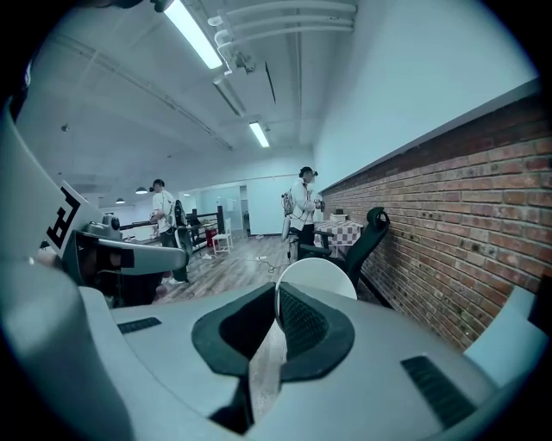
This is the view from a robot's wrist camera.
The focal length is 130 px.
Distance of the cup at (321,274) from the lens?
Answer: 12.0 cm
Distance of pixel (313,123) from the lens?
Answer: 275.5 cm
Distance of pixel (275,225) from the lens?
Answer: 462.3 cm
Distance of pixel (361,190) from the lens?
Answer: 151.7 cm
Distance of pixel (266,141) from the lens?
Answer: 322.5 cm
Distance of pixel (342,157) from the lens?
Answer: 169.0 cm
